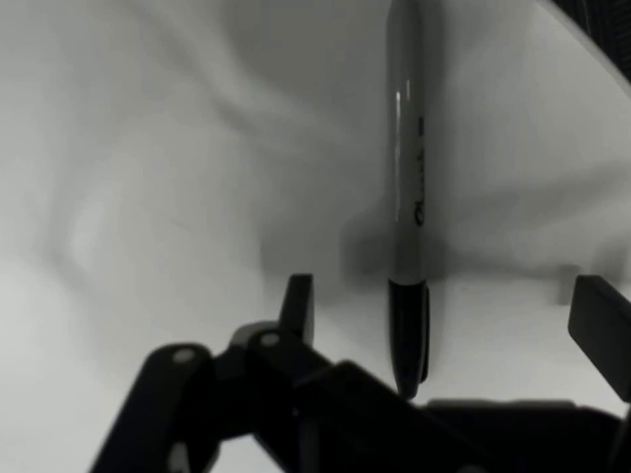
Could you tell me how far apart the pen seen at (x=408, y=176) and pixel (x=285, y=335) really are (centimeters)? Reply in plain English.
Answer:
Roughly 5.9 centimetres.
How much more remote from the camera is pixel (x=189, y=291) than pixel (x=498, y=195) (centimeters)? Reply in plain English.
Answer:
3.1 centimetres behind.
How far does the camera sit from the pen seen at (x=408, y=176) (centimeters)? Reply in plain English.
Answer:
14.3 centimetres.
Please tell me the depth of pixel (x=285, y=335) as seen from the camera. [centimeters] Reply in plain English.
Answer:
11.9 centimetres from the camera.
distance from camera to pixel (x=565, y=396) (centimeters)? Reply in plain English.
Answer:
I'd say 17.7 centimetres.
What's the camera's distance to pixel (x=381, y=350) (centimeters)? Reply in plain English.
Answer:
Around 18.0 centimetres.
